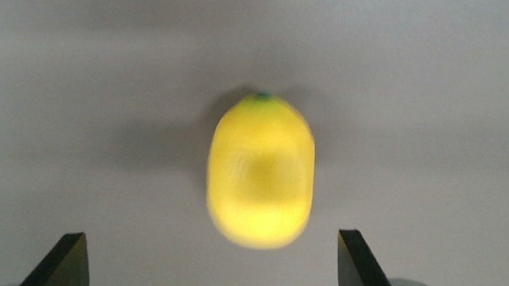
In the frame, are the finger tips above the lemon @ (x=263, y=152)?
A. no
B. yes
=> A. no
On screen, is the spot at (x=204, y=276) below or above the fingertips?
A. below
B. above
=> A. below
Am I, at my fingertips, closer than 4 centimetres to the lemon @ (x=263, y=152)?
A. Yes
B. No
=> B. No
